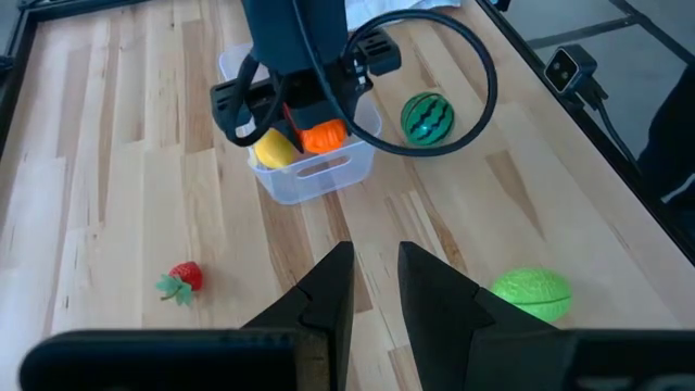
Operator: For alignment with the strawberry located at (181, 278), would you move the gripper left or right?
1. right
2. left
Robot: 2.
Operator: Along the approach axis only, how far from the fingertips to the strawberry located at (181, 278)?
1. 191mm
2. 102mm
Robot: 1.
